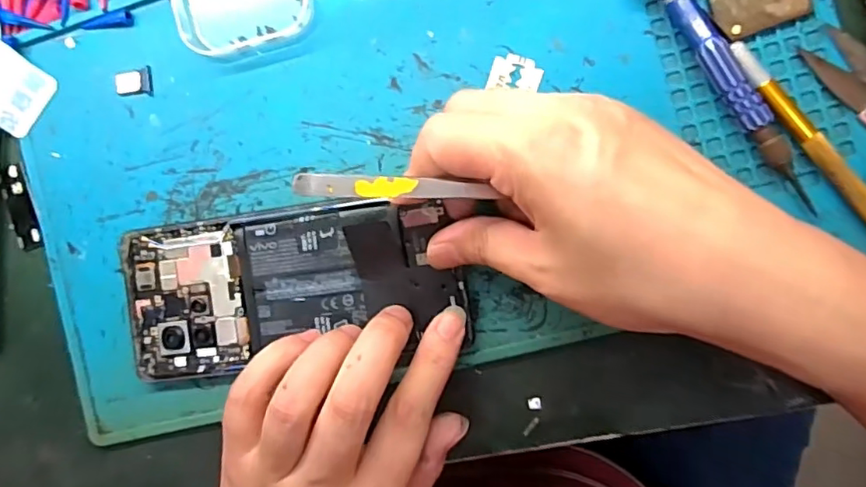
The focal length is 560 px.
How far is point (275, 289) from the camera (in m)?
0.255
